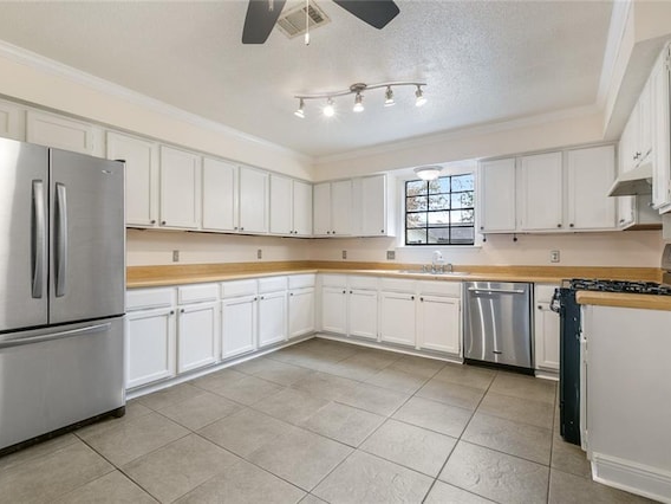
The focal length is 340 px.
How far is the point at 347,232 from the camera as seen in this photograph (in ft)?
16.3

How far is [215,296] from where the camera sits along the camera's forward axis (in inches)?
133

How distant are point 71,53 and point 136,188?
1078mm

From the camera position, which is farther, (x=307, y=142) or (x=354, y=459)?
(x=307, y=142)

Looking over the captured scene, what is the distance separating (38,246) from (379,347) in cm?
352

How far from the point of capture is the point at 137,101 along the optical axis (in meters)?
3.02

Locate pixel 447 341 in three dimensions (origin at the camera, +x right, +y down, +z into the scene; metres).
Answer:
(1.21, 0.98, 3.82)

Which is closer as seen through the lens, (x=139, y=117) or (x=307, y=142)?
(x=139, y=117)

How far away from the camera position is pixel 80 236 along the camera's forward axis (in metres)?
2.27

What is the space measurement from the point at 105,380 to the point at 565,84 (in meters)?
4.31

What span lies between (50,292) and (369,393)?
2.47 meters

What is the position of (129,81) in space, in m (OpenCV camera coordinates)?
(-1.72, -1.42, 2.77)

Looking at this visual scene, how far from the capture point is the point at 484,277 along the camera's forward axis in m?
3.76

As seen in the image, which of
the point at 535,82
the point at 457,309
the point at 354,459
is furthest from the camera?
the point at 457,309

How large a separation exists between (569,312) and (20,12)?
3924 millimetres

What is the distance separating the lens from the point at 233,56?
2452 millimetres

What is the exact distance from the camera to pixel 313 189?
5.30 metres

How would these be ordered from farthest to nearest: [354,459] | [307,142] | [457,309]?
[307,142] → [457,309] → [354,459]

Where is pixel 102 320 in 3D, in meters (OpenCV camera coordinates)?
(-1.67, 0.49, 2.37)

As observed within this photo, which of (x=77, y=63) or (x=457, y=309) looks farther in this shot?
(x=457, y=309)

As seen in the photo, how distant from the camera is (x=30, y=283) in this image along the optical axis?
6.64 feet

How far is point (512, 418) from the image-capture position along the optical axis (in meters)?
2.57

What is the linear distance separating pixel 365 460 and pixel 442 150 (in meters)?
3.45
